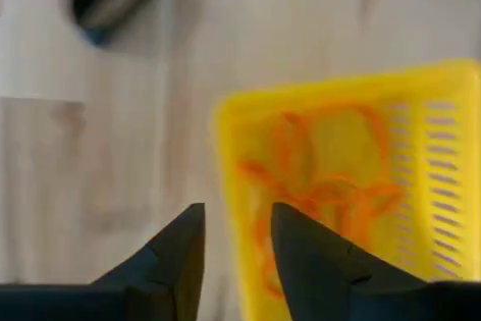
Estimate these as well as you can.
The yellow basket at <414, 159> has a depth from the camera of 17 cm.
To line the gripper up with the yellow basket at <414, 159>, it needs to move 10 cm to the right.
